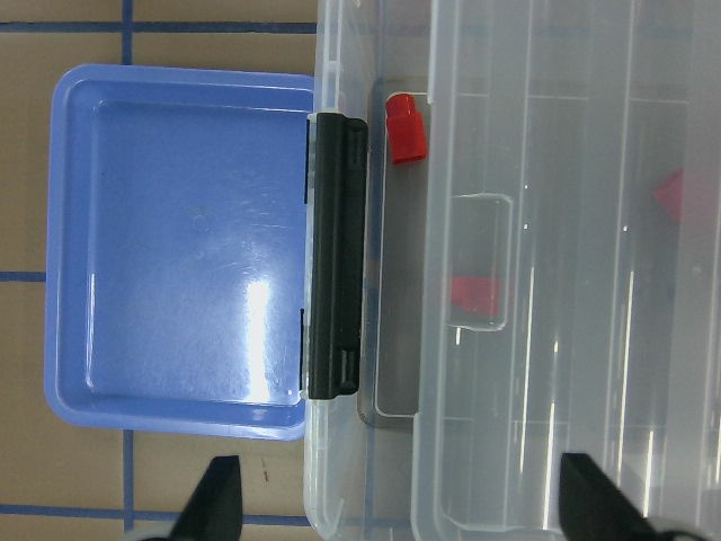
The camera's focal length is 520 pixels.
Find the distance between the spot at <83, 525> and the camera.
0.523m
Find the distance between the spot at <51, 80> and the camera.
0.501m
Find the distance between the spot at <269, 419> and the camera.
0.496m
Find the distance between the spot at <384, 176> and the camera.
0.487m
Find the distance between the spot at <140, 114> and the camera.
0.497m
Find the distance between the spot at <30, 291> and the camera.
0.511m
